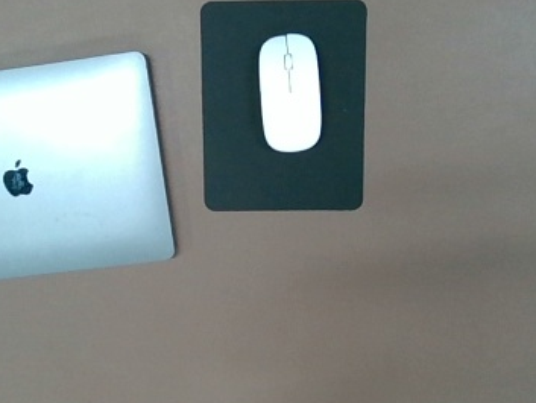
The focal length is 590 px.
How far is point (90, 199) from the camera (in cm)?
60.9
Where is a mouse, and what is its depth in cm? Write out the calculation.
Location: (289, 57)
Endpoints: (286, 33), (294, 152)
Apparent size = sqrt((294 - 286)**2 + (152 - 33)**2) = 119 px
Real size ~ 11.4 cm
Distance = focal length * real size / apparent size = 590 * 11.4 / 119 = 56.5 cm
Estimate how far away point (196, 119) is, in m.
0.600
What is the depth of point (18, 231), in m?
0.618
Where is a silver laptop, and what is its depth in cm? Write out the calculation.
Location: (26, 171)
Endpoints: (0, 72), (28, 274)
Apparent size = sqrt((28 - 0)**2 + (274 - 72)**2) = 204 px
Real size ~ 20.9 cm
Distance = focal length * real size / apparent size = 590 * 20.9 / 204 = 60.4 cm
